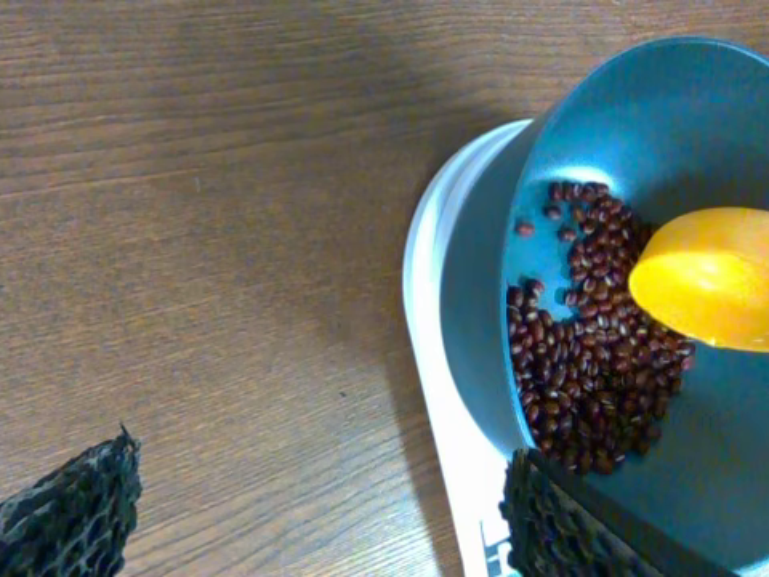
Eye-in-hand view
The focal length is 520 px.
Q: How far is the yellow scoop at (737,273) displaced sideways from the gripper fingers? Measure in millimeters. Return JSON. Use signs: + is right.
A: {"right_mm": 152}
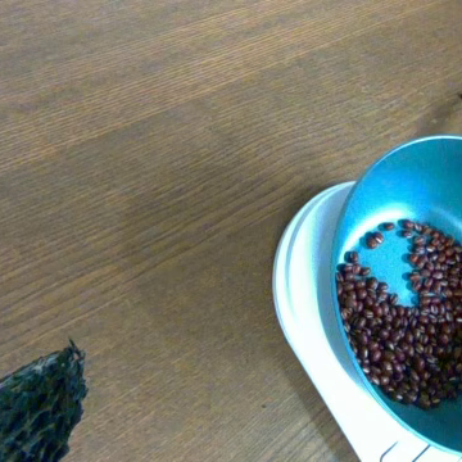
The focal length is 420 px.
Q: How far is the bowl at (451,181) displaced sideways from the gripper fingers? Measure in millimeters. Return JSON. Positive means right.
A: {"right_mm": 109}
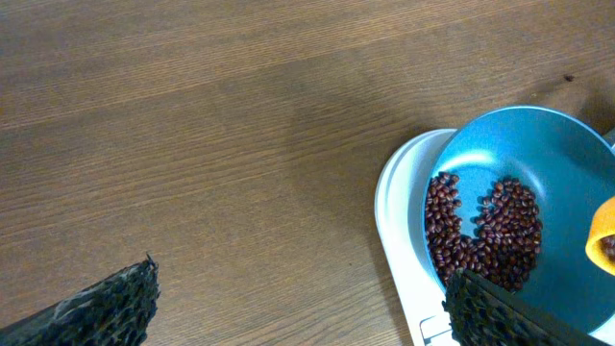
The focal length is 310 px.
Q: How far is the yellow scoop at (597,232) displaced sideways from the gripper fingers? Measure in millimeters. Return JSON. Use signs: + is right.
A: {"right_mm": 138}
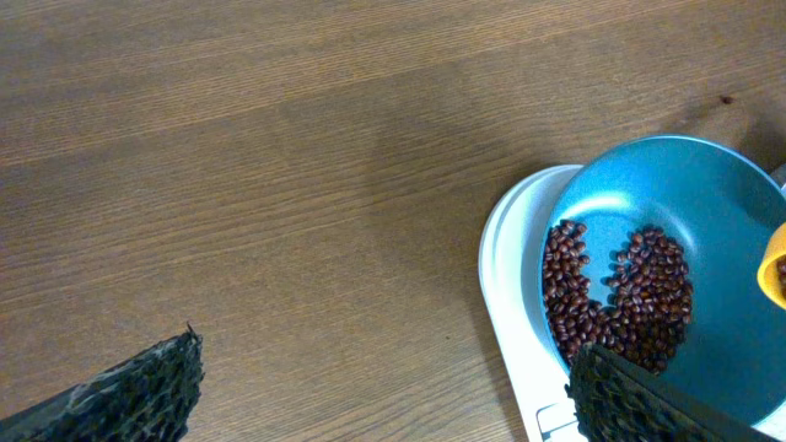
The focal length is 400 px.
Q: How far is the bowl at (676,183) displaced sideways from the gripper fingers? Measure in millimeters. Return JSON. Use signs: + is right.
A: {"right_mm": 187}
